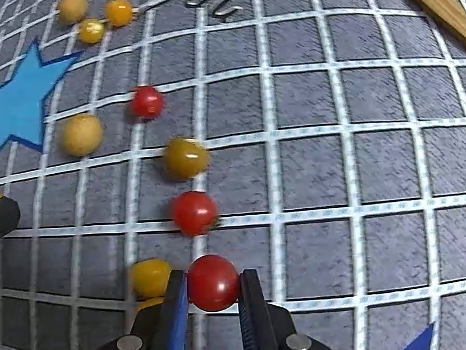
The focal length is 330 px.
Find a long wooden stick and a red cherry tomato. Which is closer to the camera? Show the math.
Long wooden stick: pixel (439, 4), depth ≈ 14.7 cm
Red cherry tomato: pixel (211, 276), depth ≈ 11.3 cm
Comparison: 11.3 < 14.7
Answer: red cherry tomato
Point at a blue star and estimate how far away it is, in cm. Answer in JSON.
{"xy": [16, 105], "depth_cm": 23.8}
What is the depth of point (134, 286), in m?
0.157
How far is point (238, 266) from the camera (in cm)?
15.6
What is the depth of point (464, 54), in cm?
14.3
